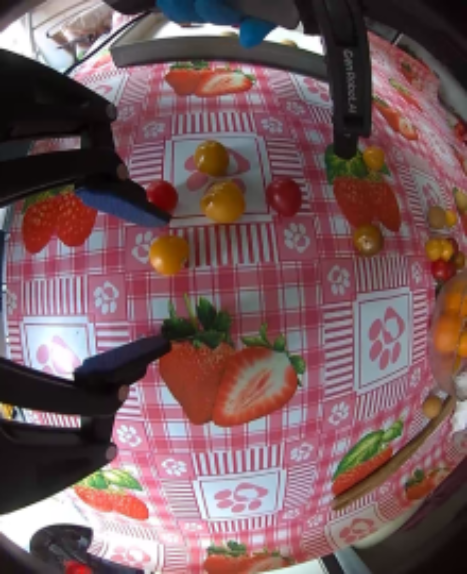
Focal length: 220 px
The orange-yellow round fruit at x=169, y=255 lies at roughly 112 millimetres from the camera.
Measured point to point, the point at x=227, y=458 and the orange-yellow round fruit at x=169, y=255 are 142 millimetres apart.
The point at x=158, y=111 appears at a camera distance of 139 millimetres.
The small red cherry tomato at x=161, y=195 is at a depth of 116 millimetres.
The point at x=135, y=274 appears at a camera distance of 127 millimetres.
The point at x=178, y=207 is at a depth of 132 millimetres.
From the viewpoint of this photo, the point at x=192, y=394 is 122 millimetres away.
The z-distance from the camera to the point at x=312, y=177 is 139 millimetres.
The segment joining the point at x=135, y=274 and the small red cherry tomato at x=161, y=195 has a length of 50 millimetres.
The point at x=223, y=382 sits 123 millimetres from the camera.
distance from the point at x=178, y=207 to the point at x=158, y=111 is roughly 101 millimetres
